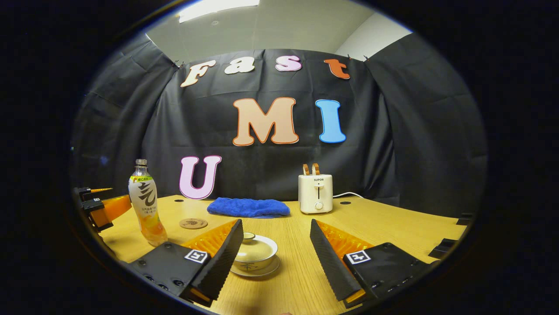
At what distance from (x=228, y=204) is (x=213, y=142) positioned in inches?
18.60

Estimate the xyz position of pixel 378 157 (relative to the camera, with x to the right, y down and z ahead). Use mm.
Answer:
(615, -30, 720)

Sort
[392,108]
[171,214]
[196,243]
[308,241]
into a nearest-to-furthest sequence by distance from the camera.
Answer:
[196,243] < [308,241] < [171,214] < [392,108]

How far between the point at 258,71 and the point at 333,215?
1118mm

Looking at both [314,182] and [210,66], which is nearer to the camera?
[314,182]

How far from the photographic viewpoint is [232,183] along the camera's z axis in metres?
0.795

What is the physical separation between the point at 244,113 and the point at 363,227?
881 millimetres

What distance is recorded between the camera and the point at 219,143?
0.801 metres

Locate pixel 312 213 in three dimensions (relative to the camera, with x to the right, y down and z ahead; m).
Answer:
(0.125, 0.234, 0.510)

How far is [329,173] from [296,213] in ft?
1.216

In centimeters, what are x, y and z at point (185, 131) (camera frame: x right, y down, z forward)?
(-68.5, -24.5, 81.6)

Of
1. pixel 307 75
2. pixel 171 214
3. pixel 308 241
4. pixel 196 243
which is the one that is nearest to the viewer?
pixel 196 243

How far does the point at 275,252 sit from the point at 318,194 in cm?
37.6

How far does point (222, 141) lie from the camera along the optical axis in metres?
0.802

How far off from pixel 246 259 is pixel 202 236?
0.078m

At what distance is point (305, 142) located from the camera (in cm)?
80.3

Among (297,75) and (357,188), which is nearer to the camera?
(357,188)

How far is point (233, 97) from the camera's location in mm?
817

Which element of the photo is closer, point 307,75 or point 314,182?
point 314,182

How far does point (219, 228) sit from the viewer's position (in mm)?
116

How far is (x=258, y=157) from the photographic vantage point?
0.806 meters

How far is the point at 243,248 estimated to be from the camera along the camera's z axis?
0.501 feet

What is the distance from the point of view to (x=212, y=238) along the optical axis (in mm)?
95
